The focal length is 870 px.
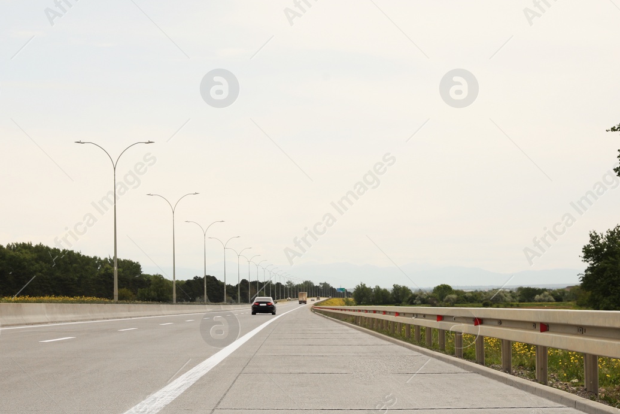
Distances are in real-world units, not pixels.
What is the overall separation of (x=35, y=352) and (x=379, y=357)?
20.0 feet

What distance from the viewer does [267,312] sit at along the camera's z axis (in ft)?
221

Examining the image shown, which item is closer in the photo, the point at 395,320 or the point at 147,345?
the point at 147,345

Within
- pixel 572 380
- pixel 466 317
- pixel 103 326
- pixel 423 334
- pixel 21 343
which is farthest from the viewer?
pixel 103 326

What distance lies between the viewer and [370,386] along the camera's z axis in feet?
34.3

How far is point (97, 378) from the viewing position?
1109 cm

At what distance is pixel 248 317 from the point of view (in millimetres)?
52240

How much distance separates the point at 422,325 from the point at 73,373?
8649 millimetres

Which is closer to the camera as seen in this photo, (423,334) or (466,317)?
(466,317)

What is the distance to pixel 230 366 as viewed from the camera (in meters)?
13.1

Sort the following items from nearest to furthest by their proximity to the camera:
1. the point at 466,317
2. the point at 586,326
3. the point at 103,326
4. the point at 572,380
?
the point at 586,326 → the point at 572,380 → the point at 466,317 → the point at 103,326

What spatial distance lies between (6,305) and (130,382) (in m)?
21.3

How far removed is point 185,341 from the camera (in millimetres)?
20293

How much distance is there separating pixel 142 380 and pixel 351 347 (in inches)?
327

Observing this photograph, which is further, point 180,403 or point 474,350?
point 474,350

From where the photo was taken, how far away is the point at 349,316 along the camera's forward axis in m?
43.7

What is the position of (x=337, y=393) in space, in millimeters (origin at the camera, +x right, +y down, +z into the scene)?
(312, 2089, 9694)

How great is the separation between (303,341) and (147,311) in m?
38.2

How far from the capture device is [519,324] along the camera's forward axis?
11.0 metres

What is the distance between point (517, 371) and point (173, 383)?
4772mm

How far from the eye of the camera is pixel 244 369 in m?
12.6

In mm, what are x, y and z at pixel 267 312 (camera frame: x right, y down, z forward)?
(-3302, 8162, 67325)

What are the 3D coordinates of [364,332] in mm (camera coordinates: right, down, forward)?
(1730, 3965, 27307)
